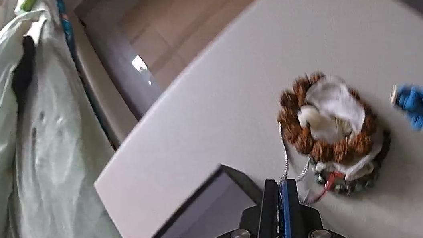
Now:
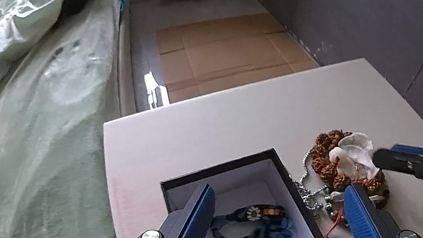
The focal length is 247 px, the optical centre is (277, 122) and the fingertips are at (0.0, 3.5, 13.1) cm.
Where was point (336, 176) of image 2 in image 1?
[312, 148]
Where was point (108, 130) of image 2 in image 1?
[100, 188]
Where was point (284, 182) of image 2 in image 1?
[245, 192]
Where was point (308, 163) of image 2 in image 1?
[283, 133]
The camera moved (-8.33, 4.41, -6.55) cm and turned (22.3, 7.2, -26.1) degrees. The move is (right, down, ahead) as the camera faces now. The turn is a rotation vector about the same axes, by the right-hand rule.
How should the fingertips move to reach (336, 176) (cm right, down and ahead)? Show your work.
Match in image 1: (312, 148)
Lens distortion: small
Corrected for the turn = (312, 148) rotated by (-22.3, -7.2, 26.1) degrees = (243, 259)
Disparity in x = 243 − 336 = -93 px
Pixels from centre = 243 − 277 = -34 px
Depth = (focal length × move right − pixels from centre × move ahead) / disparity = (247 × (-8.33) − (-34) × (-6.55)) / (-93) = (-2057.51 − 222.7) / (-93) = -2280.21 / (-93) = 24.5 cm
Right of the camera ≈ 6.0 cm
Down from the camera ≈ 5.6 cm
From the fingertips = (right, down, depth) − fingertips = (6.0, 5.6, 24.5) − (0.0, 3.5, 13.1) = (6.0, 2.1, 11.4) cm
Between the fingers? no
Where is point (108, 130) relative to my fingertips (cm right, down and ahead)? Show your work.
Match in image 1: (100, 188)
Lens distortion: too large to triangulate
Estimated depth ≈ 25.5 cm
Right of the camera ≈ -21.1 cm
Down from the camera ≈ 1.0 cm
From the fingertips = (right, down, depth) − fingertips = (-21.1, 1.0, 25.5) − (0.0, 3.5, 13.1) = (-21.1, -2.5, 12.4) cm
Between the fingers? no
